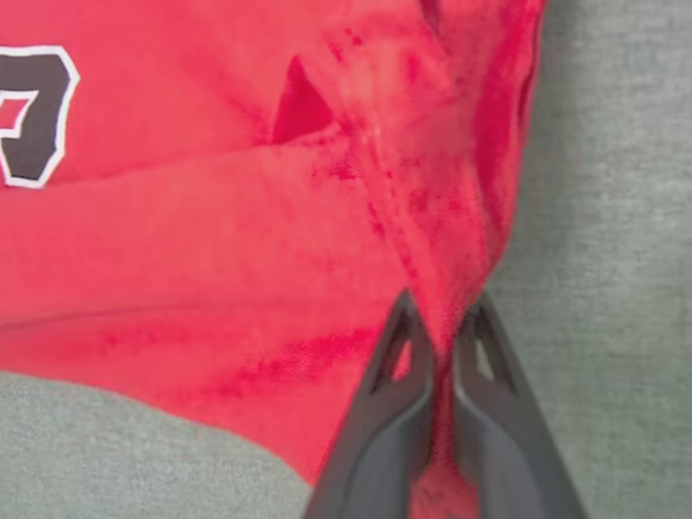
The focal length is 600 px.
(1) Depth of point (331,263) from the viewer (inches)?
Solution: Looks like 5.4 inches.
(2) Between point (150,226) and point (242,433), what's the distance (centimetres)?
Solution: I'd say 5.9 centimetres.
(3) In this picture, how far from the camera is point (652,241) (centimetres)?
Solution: 11.8 centimetres from the camera.
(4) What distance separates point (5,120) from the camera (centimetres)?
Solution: About 18.9 centimetres from the camera.
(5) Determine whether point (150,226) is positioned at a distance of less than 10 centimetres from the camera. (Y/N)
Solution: N
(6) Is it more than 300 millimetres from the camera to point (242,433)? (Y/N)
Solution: N
